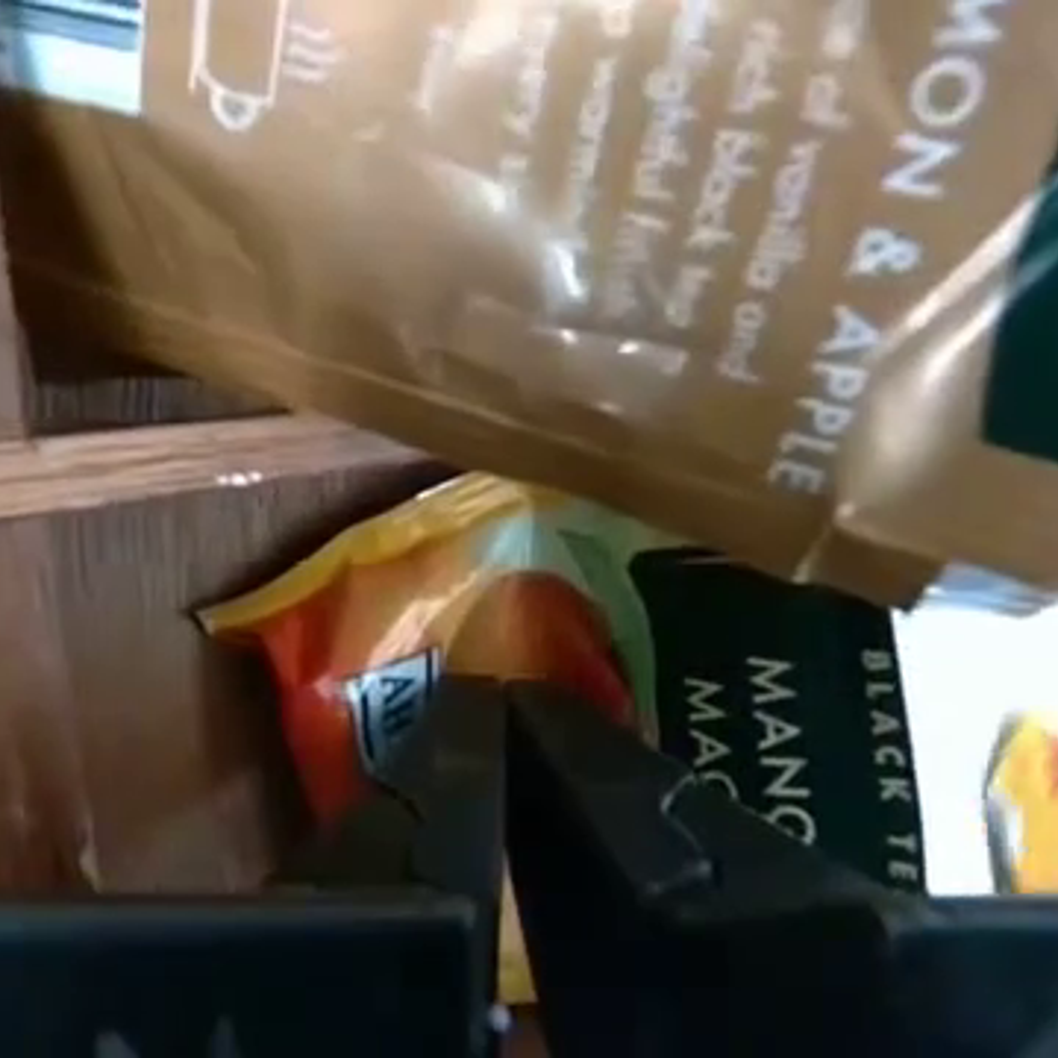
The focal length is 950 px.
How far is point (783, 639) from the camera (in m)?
0.119
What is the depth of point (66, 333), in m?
0.093
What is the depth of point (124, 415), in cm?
10.2
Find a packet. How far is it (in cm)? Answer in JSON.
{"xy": [501, 583], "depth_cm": 11.3}
